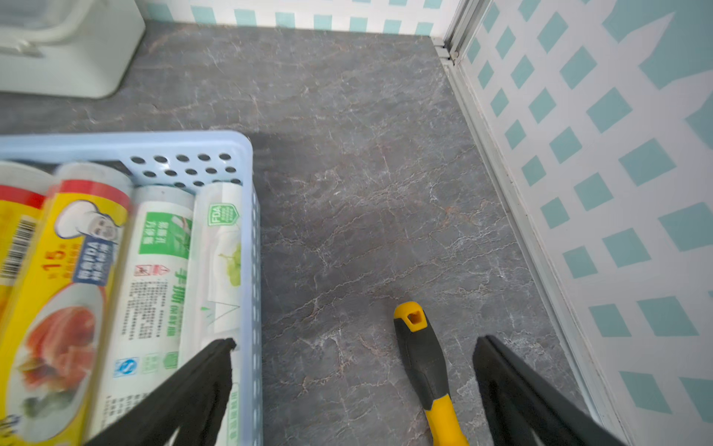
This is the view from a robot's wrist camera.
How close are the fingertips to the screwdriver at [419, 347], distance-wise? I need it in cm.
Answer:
The fingertips are 11.9 centimetres from the screwdriver.
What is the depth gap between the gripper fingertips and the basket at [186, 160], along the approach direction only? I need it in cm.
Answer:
It's 13.2 centimetres.
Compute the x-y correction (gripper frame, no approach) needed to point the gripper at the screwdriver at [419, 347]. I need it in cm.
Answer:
In the tool frame, pointing the fingers straight at the screwdriver at [419, 347] calls for a shift of 5.2 centimetres to the right and 8.2 centimetres down.
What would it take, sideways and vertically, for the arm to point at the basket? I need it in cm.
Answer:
About 13.2 centimetres to the left and 3.7 centimetres up.
